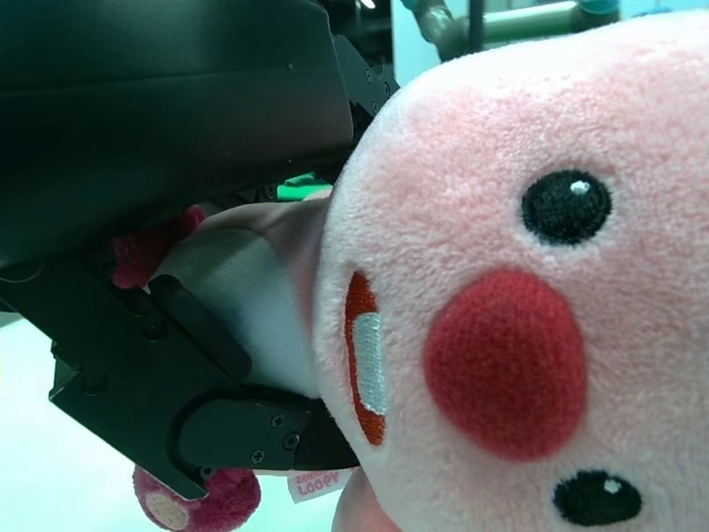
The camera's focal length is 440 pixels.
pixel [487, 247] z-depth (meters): 0.062
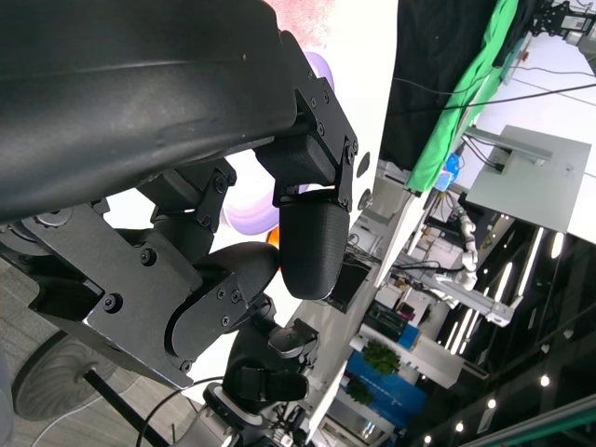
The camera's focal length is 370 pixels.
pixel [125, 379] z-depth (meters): 1.790
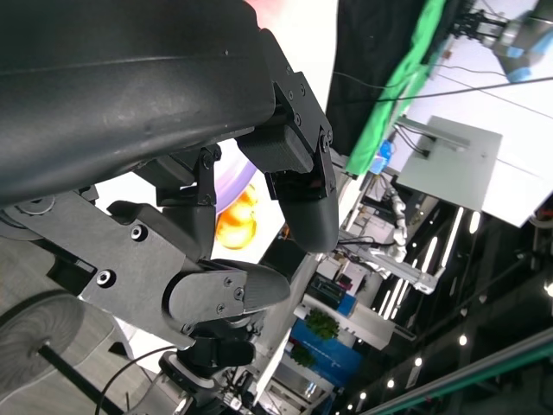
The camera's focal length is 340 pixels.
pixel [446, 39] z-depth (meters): 1.296
